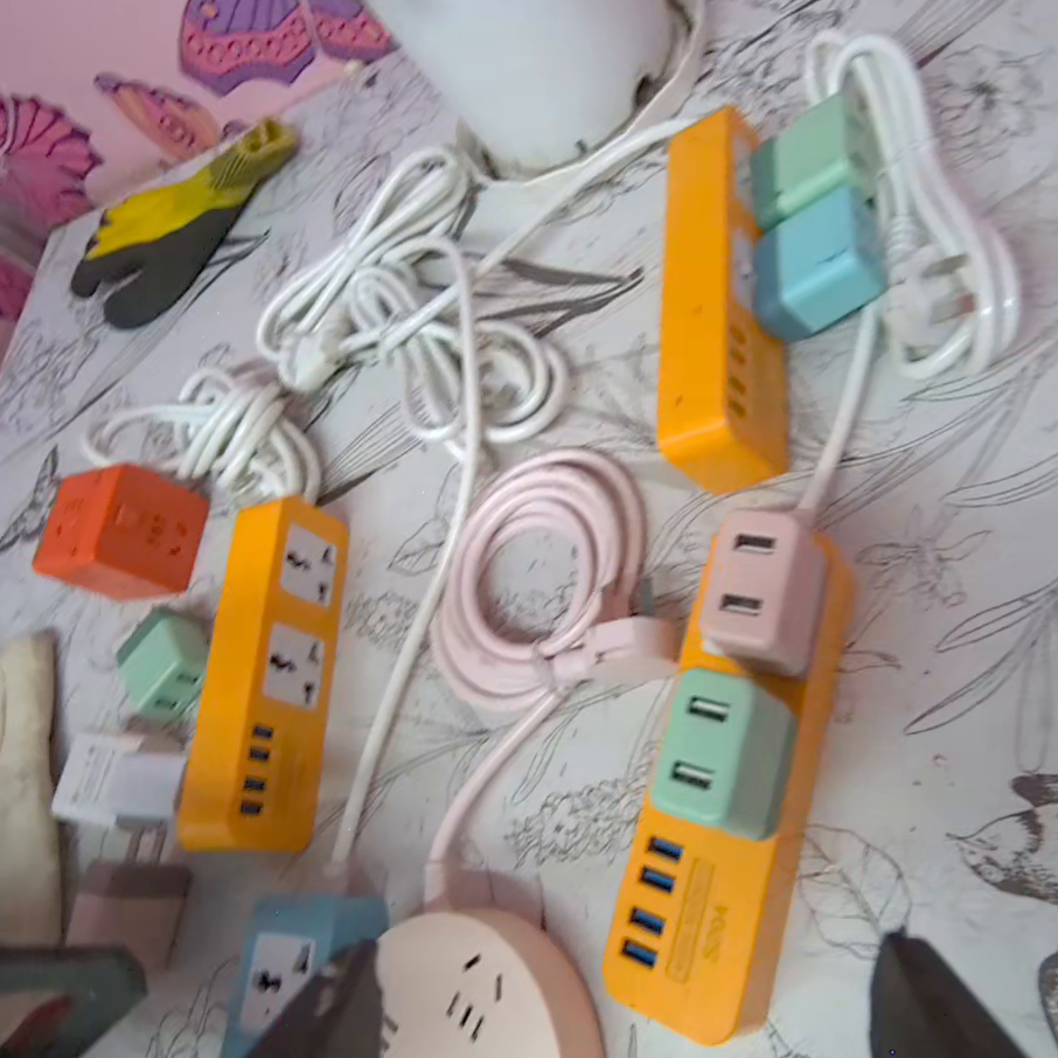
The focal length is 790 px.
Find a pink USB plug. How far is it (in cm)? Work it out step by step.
Location: (766, 562)
Edge pixels: (707, 580), (821, 600)
Size in pixels = √((821 − 707)² + (600 − 580)²) = 116 px
Real size ≈ 3.5 cm
Depth = focal length × real size ÷ size in pixels = 790 × 3.5 ÷ 116 = 23.8 cm
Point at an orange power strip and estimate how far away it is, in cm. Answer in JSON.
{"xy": [711, 883], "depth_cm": 25.5}
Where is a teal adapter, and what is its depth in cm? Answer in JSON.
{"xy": [728, 746], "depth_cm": 22.2}
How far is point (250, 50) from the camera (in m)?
0.65
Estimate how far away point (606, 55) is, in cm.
41.3
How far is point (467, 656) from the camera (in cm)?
35.4
